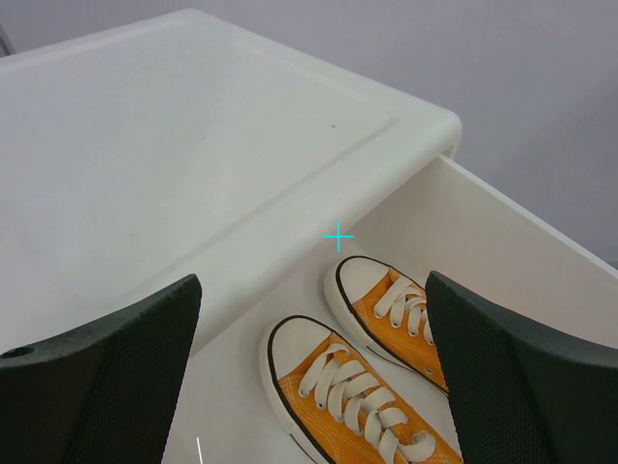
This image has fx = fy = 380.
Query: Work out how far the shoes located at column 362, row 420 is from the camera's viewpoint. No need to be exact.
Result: about 28cm
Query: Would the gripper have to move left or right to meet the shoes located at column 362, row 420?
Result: right
